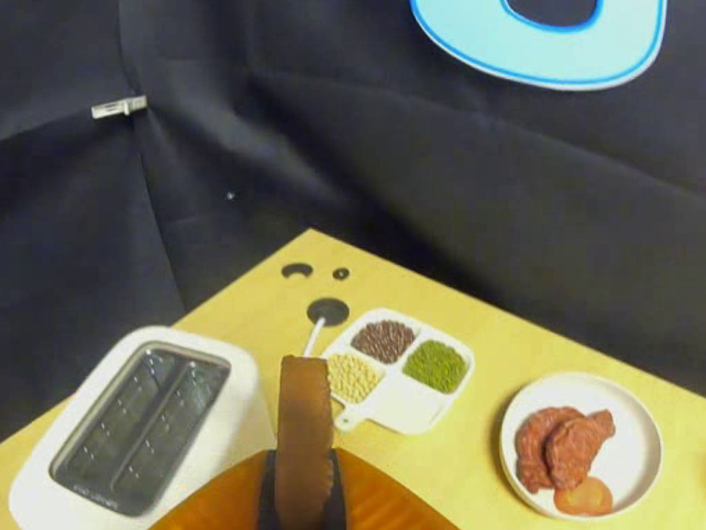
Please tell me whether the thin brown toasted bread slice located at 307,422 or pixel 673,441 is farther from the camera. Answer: I'd go with pixel 673,441.
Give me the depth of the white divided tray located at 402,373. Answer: The depth is 49.0 cm.
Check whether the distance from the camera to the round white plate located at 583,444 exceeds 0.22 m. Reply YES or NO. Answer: YES.
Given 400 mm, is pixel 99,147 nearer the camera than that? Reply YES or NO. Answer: NO.
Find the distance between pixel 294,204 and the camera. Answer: Roughly 80.2 cm.
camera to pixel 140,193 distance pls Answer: About 81.4 cm from the camera.
